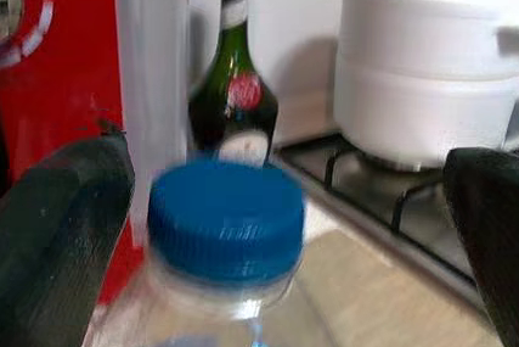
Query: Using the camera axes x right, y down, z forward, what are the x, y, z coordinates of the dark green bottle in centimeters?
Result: (-1.3, -0.2, 47.3)
